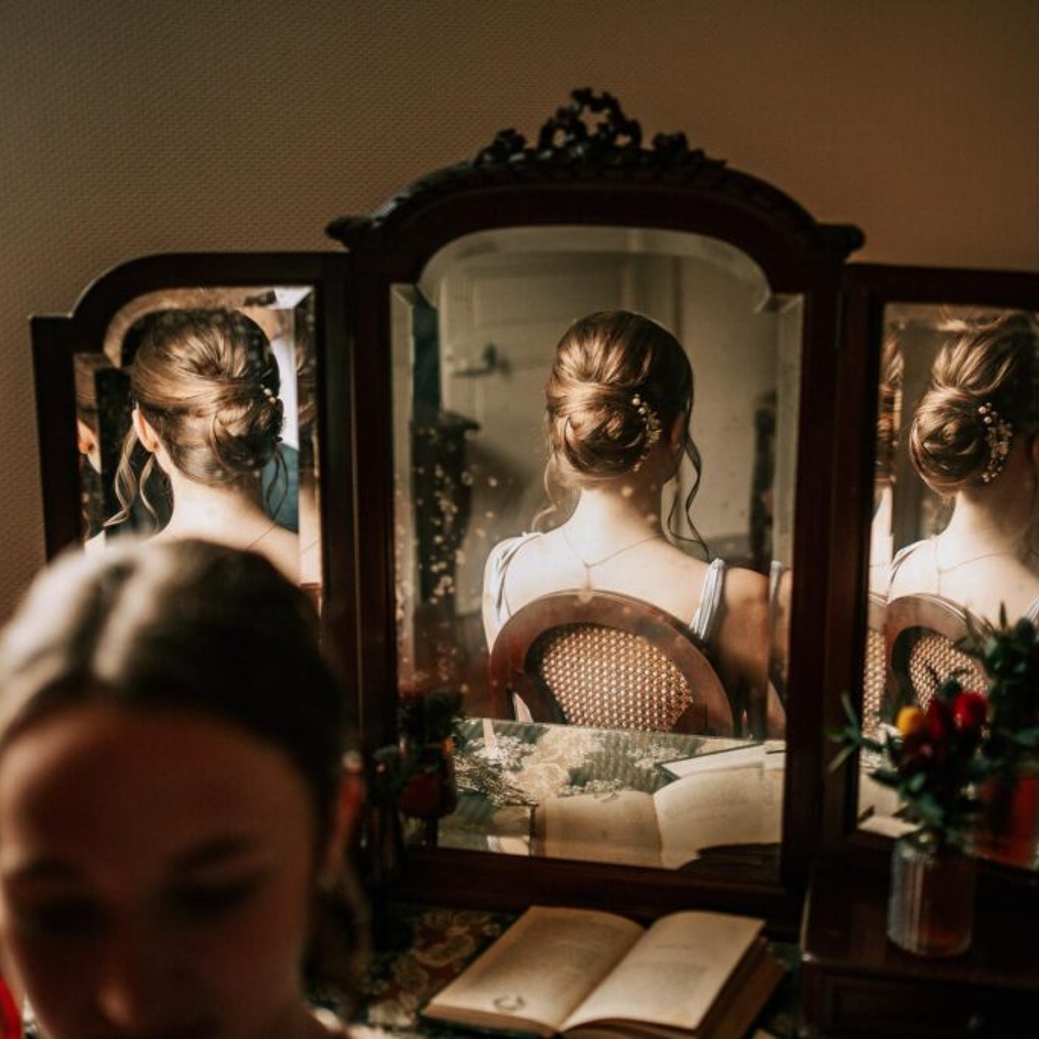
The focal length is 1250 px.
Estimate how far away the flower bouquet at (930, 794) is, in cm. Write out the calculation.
Opposite edges: (953, 678), (944, 960)
Physical size ≈ 25.1 cm
Apparent size = √((953 - 944)² + (960 - 678)²) = 282 px
Depth = focal length × physical size / apparent size = 1250 × 25.1 / 282 = 111.3 cm
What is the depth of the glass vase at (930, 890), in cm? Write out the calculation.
Opposite edges: (922, 838), (922, 958)
Physical size ≈ 10.7 cm
Apparent size = 958 - 838 = 120 px
Depth = focal length × physical size / apparent size = 1250 × 10.7 / 120 = 111.5 cm
